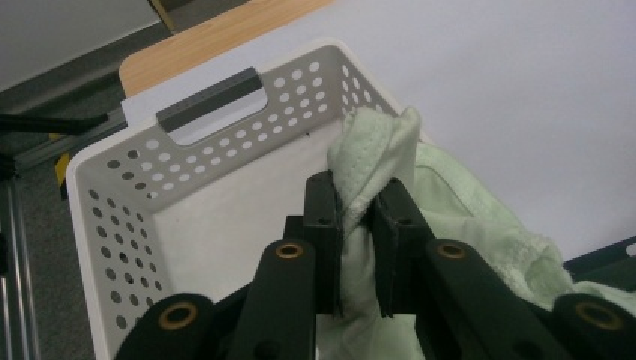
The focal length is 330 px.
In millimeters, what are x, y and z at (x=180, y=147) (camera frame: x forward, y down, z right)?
(247, -25, -105)

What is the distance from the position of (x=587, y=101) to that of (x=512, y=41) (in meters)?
0.091

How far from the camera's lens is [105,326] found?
16.4 cm

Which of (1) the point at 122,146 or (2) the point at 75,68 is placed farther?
(2) the point at 75,68

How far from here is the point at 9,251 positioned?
967 millimetres

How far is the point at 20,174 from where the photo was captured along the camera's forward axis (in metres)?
1.092

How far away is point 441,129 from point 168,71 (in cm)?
31.8

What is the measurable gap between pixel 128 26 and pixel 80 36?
0.162m

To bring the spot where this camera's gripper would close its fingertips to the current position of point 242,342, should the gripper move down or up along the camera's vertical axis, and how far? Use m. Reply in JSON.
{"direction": "down", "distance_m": 0.017}

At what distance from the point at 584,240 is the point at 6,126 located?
135.8 centimetres

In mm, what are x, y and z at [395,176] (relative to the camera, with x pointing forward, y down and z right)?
(107, -1, 25)

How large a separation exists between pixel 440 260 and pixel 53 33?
1476mm

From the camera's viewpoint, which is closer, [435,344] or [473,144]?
[435,344]

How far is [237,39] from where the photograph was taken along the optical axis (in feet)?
1.312

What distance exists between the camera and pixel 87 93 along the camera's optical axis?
1.213 meters

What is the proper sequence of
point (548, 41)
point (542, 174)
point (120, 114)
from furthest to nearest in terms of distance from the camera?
1. point (120, 114)
2. point (548, 41)
3. point (542, 174)

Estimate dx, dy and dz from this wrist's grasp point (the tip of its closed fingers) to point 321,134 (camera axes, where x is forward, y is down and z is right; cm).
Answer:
(18.7, -5.0, -0.7)

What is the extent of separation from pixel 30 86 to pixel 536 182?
1538 millimetres

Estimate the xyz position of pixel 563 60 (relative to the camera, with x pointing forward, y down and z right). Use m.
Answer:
(0.310, -0.115, 0.235)

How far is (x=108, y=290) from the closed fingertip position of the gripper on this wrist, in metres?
0.154

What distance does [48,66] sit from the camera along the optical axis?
3.810ft

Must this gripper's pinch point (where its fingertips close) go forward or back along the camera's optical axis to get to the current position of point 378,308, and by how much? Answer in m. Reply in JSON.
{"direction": "back", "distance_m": 0.029}

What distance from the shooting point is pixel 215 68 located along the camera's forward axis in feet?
1.161

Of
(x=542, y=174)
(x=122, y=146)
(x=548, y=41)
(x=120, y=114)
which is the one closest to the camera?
(x=122, y=146)

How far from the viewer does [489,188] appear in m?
0.262

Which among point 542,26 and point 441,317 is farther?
point 542,26

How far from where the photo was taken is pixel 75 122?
107.4 centimetres
